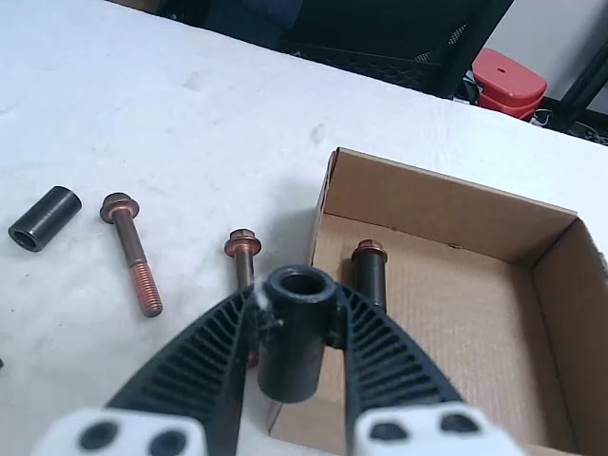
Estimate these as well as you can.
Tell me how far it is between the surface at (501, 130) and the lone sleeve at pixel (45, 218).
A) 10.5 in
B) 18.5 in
B
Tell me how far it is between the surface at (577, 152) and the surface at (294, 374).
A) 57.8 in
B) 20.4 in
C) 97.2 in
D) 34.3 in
B
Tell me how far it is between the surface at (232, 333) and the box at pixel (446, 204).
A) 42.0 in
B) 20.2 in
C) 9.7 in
C
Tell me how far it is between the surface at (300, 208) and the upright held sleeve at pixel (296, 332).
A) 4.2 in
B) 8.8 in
B
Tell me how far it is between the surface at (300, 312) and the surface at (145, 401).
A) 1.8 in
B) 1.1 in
A
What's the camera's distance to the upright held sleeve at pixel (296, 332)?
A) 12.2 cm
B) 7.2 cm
A
